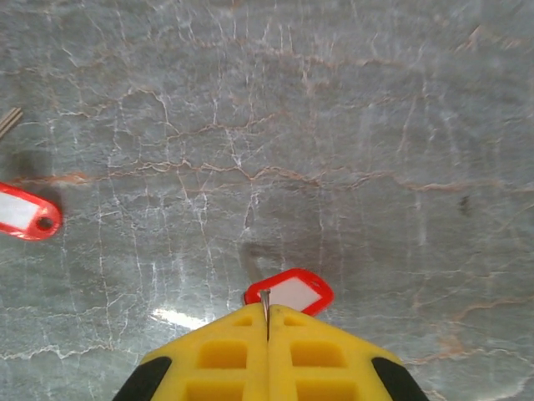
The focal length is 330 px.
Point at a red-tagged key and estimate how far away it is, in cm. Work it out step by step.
Pixel: (28, 217)
Opposite edges: (19, 237), (33, 195)
Span in the image = √((33 − 19)² + (237 − 195)²) = 44 px
Real span ≈ 2.1 cm
Depth = focal length × real span / span in the image = 330 × 2.1 / 44 = 15.8 cm
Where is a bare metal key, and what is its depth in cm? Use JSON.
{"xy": [10, 120], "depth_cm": 16.2}
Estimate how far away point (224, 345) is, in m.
0.071
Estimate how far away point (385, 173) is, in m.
0.147
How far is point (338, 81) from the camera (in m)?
0.149
